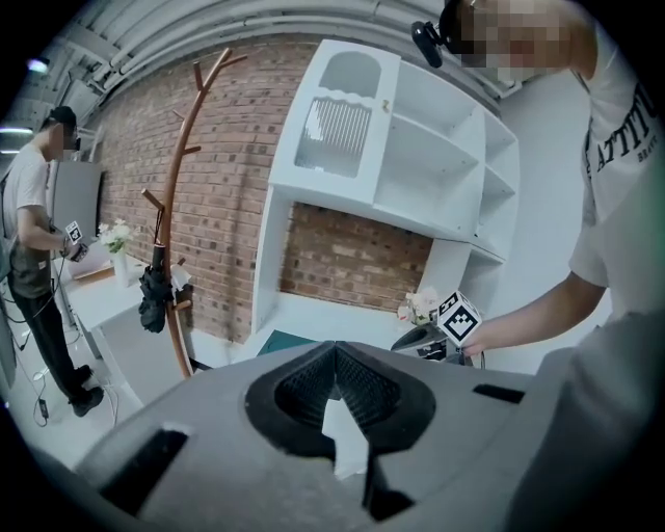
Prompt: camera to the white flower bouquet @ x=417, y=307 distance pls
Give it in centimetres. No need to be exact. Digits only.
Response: 52

